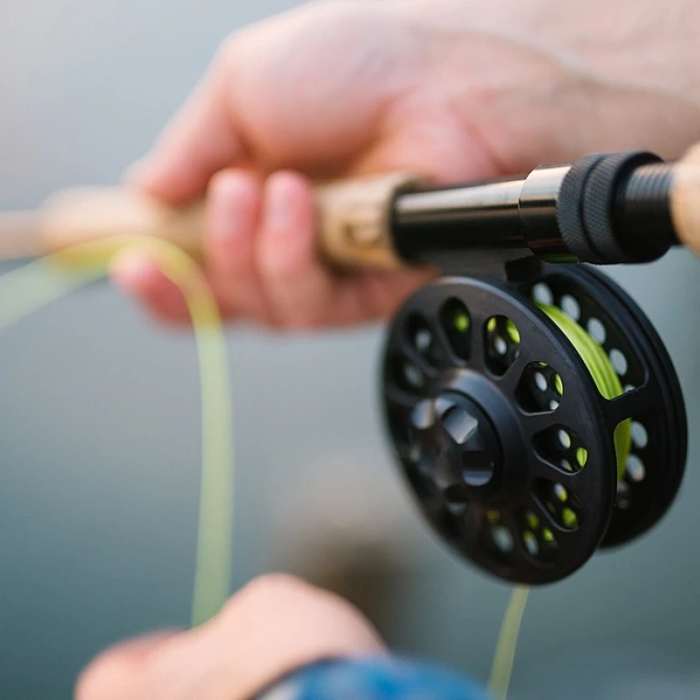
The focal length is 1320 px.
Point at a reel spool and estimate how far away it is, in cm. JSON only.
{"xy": [534, 416], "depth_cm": 30.8}
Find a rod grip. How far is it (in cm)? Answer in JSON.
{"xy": [187, 225], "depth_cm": 48.4}
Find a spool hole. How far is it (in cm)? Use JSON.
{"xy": [458, 327], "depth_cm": 33.5}
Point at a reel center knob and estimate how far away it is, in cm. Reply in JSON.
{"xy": [457, 446], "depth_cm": 31.5}
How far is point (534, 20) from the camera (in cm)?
44.2
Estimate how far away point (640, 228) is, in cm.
29.1
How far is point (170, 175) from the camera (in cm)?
49.8
